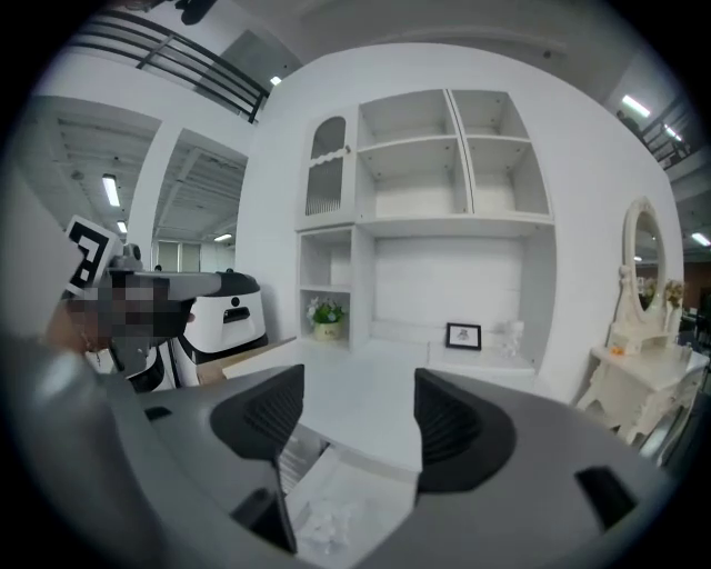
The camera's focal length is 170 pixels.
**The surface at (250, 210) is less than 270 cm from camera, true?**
yes

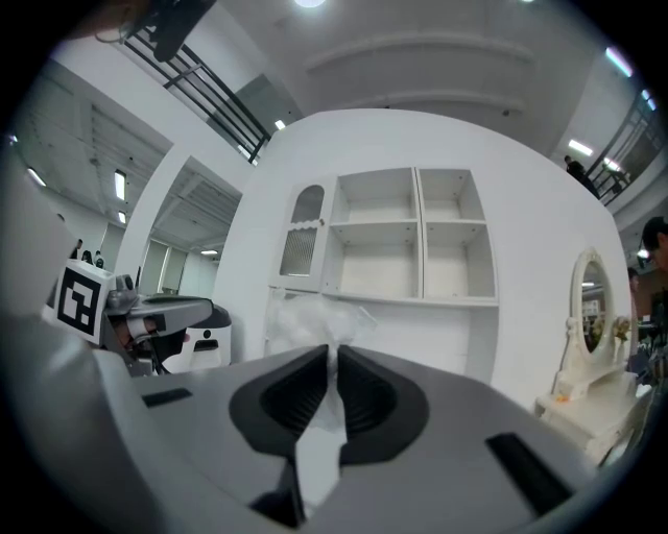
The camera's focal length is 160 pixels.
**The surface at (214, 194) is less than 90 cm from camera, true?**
no

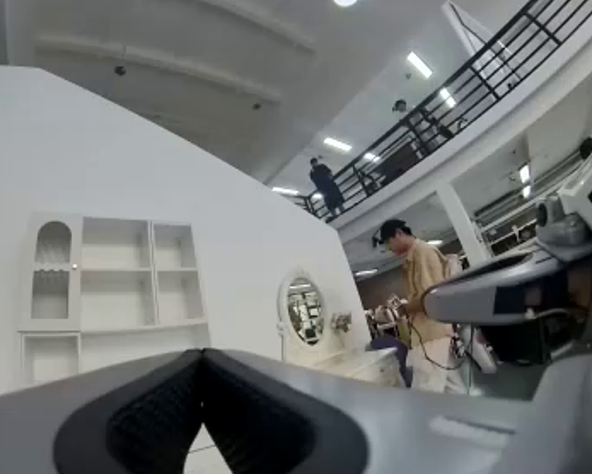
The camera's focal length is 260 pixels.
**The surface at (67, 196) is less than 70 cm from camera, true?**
no

